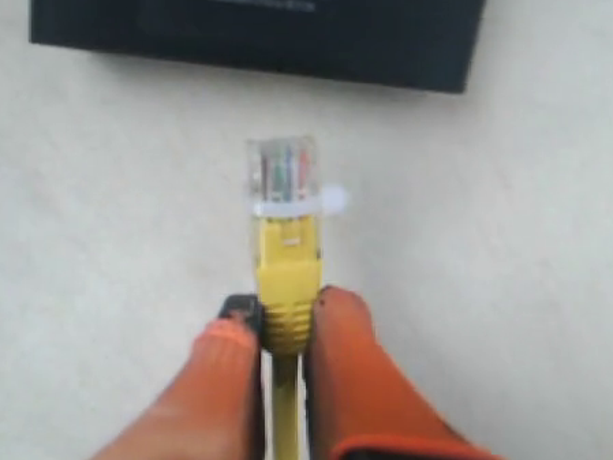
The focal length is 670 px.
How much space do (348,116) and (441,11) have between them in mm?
34

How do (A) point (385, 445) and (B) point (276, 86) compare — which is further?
(B) point (276, 86)

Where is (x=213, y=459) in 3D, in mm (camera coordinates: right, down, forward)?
(-10, 23, 72)

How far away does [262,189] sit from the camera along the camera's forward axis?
4.31 inches

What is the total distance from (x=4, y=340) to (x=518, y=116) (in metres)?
0.13

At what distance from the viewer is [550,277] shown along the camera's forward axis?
166mm

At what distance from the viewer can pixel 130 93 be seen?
145 millimetres

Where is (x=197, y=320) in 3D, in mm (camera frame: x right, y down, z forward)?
(-27, 22, 167)

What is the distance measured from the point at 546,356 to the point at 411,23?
0.314ft

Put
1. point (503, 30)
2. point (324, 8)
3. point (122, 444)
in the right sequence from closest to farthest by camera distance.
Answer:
point (122, 444)
point (324, 8)
point (503, 30)

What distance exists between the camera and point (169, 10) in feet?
0.39

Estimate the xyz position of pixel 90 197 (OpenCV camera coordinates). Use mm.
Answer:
(-50, -8, 154)

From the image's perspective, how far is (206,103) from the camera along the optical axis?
0.480 ft

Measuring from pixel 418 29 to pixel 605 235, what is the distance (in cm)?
7.4

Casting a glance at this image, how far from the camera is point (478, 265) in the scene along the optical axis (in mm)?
164

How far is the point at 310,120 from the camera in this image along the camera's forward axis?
149 millimetres

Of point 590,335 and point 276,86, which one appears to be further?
point 590,335

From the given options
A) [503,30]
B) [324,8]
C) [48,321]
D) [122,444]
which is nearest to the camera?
[122,444]

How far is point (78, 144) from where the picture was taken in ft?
0.49

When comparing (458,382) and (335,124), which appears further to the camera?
(458,382)

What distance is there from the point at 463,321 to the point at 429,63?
71 mm

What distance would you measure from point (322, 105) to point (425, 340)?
2.55 inches

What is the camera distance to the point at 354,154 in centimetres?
15.2
